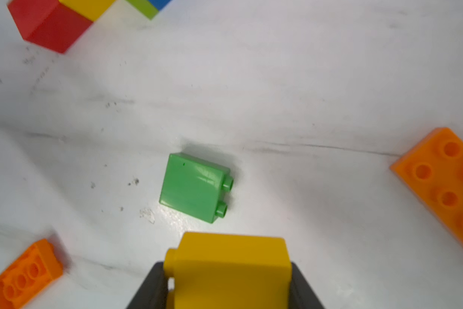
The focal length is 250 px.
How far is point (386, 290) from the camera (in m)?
0.142
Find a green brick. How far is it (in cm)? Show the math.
Location: (196, 182)
Edges: (164, 177), (221, 196)
Size in the image = sqrt((221 - 164)^2 + (196 - 177)^2) = 60 px
Actual size ≈ 3.9 cm
Distance from the camera = focal length * actual size / size in the image = 250 * 3.9 / 60 = 16.2 cm
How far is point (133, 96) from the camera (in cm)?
18.8
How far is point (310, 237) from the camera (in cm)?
15.3
